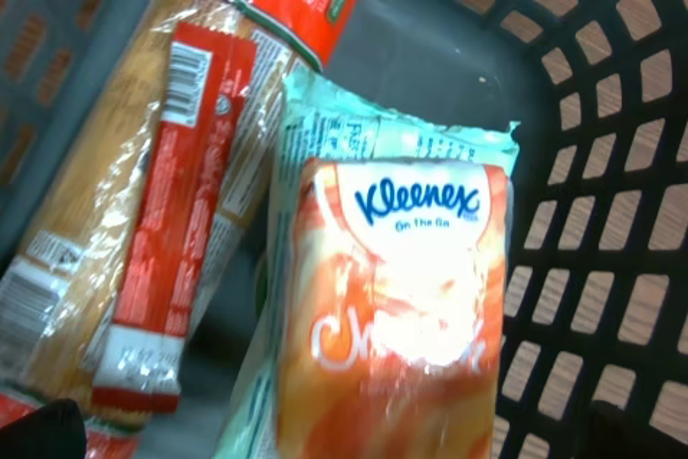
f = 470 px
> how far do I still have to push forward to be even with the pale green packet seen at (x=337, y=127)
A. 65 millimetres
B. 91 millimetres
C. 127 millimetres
A.
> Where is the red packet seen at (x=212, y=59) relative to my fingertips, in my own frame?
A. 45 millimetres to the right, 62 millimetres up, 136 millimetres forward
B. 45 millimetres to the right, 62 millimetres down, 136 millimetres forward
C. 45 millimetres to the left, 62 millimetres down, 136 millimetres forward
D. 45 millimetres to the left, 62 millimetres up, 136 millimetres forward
D.
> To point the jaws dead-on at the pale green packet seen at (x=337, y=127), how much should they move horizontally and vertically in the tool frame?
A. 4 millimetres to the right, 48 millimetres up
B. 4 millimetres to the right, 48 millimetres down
A.
